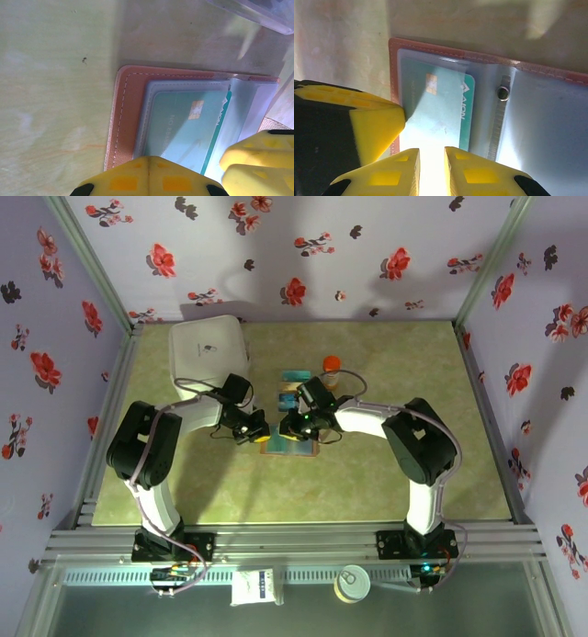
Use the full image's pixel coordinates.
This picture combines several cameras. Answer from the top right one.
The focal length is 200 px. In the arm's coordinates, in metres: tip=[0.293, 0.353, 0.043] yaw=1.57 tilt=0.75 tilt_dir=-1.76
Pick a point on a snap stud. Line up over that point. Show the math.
Snap stud: at (503, 92)
Going straight down, the gripper lands at: (461, 134)
Error right in the image ≈ 0.020 m
Error up in the image ≈ 0.030 m
Image right, in the arm's axes = (cos(yaw), sin(yaw)) = (cos(1.57), sin(1.57)) = (0.001, 1.000)
Image up, in the arm's axes = (-sin(yaw), cos(yaw)) = (-1.000, 0.001)
Move = error right × image right + error up × image up = 0.020 × (0.001, 1.000) + 0.030 × (-1.000, 0.001) = (-0.030, 0.020) m
Target = tip + move = (0.293, 0.353) + (-0.030, 0.020) = (0.263, 0.373) m
Distance to move = √((-0.030)² + 0.020²) = 0.036 m
Lined up already (within 0.02 m)? 0.036 ≥ 0.02, so no
